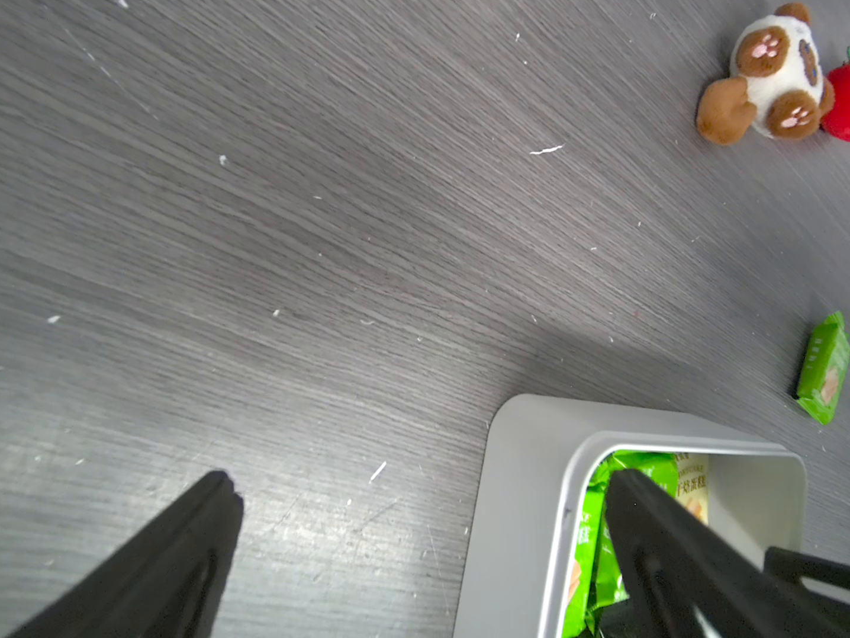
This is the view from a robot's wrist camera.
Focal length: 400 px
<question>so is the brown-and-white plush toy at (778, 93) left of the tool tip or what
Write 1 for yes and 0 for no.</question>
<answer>0</answer>
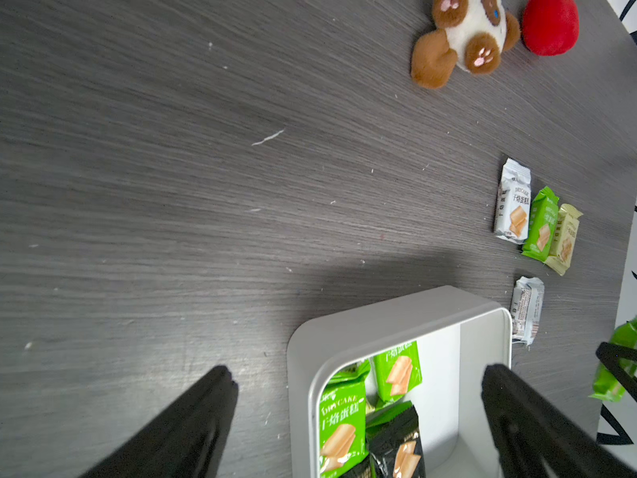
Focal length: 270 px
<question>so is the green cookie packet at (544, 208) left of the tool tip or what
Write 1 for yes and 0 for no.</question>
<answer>0</answer>
